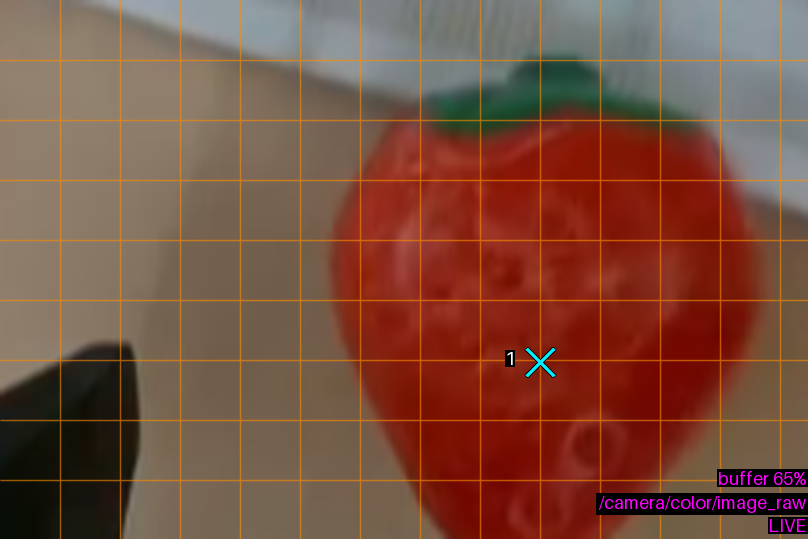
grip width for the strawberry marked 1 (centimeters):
3.7
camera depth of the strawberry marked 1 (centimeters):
9.6
